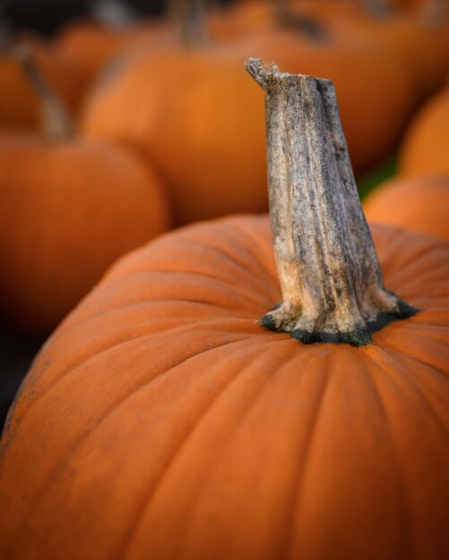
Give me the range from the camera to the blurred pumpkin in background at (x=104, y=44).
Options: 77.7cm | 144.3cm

144.3cm

